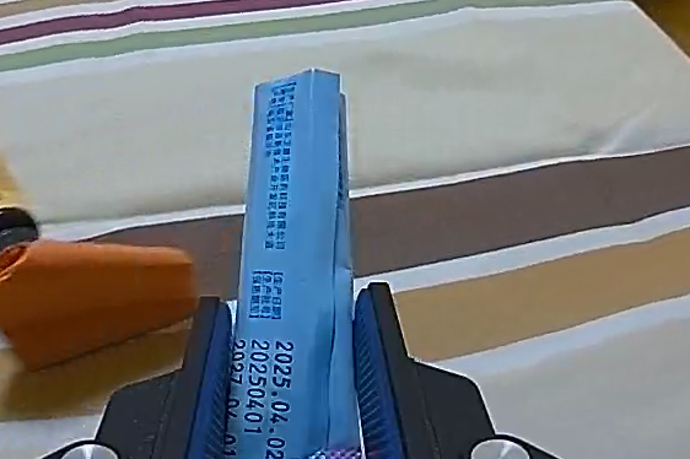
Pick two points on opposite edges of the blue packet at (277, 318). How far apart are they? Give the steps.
Real size ≈ 1.9 cm
Opposite edges: (234, 314), (352, 325)
Apparent size = √((352 - 234)² + (325 - 314)²) = 119 px
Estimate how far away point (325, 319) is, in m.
0.12
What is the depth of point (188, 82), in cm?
27.7
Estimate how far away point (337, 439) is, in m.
0.11
